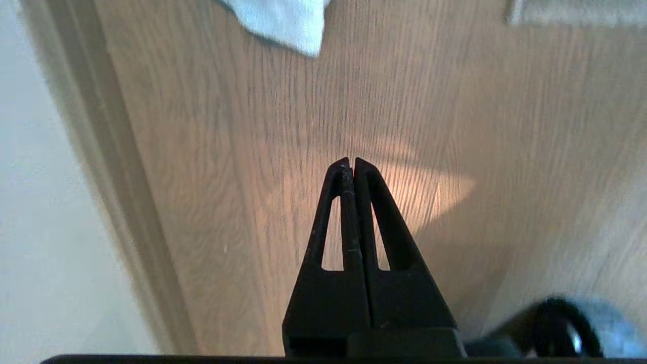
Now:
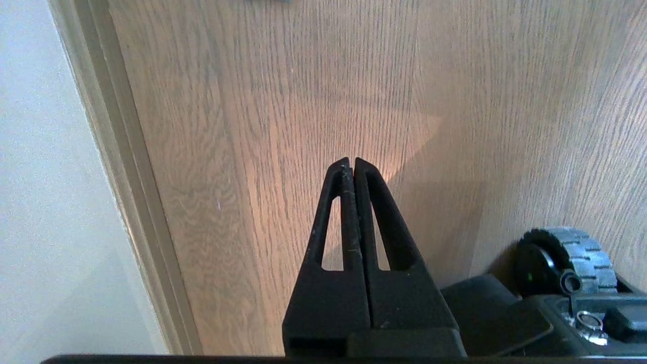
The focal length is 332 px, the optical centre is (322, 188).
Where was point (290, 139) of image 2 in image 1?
[305, 191]
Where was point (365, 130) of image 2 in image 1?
[389, 187]
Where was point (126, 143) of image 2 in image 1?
[127, 193]
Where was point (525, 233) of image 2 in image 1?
[550, 297]
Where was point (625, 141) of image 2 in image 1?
out of view
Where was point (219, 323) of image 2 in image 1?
[221, 350]
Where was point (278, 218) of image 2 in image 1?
[287, 264]
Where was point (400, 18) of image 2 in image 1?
[442, 75]
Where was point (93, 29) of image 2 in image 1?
[89, 76]
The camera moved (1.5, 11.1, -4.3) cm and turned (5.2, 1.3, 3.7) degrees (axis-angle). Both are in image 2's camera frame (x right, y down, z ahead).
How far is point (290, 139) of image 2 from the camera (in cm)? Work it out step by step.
In image 1: (305, 191)
Lens distortion: small
With the camera's turn undone = (305, 191) rotated by (-5.2, -1.3, -3.7) degrees = (299, 223)
Parallax in y = 223 - 139 = 84 px
Pixels from centre = 223 - 188 = 35 px
Depth = (focal length · move down - pixels from centre · move ahead) / parallax = (332 · 11.1 - 35 · (-4.3)) / 84 = (3685.2 - (-150.5)) / 84 = 3835.7 / 84 = 45.7 cm
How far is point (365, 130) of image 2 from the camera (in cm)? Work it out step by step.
In image 1: (389, 187)
Lens distortion: small
With the camera's turn undone = (389, 187) rotated by (-5.2, -1.3, -3.7) degrees = (382, 213)
Parallax in y = 213 - 130 = 83 px
Pixels from centre = 213 - 188 = 25 px
Depth = (focal length · move down - pixels from centre · move ahead) / parallax = (332 · 11.1 - 25 · (-4.3)) / 83 = (3685.2 - (-107.5)) / 83 = 3792.7 / 83 = 45.7 cm
